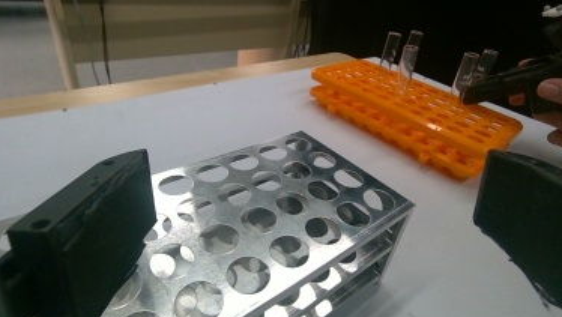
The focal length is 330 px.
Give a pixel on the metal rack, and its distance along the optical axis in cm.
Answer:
[262, 230], 16.2 cm

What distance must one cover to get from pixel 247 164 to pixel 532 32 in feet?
3.66

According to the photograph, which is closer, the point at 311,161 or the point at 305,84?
the point at 311,161

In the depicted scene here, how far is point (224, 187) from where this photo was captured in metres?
0.19

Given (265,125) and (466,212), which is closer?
(466,212)

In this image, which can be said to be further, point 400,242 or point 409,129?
point 409,129

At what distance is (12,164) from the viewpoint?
0.29 meters

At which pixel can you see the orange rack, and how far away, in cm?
[418, 117], 36.1 cm

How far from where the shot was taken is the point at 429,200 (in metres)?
0.32

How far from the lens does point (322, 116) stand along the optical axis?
17.46 inches

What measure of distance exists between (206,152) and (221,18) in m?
1.52

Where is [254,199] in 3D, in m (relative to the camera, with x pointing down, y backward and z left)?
(0.022, -0.180, 0.014)

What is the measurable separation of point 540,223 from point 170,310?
12.1cm

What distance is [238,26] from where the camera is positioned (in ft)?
5.69

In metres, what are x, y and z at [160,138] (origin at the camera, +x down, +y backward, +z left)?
(-0.021, -0.352, 0.131)

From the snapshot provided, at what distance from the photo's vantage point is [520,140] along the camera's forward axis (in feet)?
1.49

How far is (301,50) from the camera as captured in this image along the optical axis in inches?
70.69

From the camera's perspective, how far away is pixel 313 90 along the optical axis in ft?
1.51

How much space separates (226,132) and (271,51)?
5.624 ft
